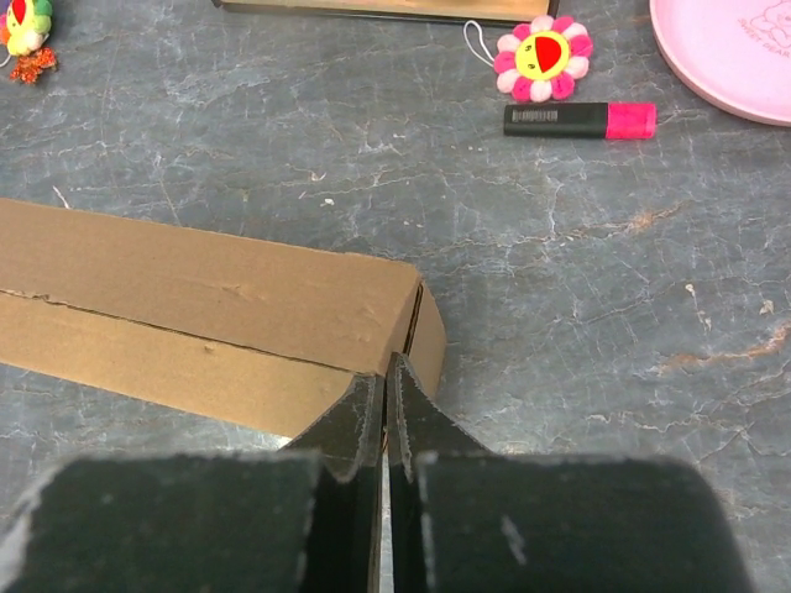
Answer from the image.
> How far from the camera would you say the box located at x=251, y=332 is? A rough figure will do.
0.17 m.
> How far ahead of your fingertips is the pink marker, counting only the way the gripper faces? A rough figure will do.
0.24 m.
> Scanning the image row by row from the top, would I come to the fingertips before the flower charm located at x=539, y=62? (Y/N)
N.
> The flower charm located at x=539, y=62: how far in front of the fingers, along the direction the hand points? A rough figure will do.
0.29 m.
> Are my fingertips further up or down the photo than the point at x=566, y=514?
Up.
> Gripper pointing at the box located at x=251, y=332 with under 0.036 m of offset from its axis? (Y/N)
N.
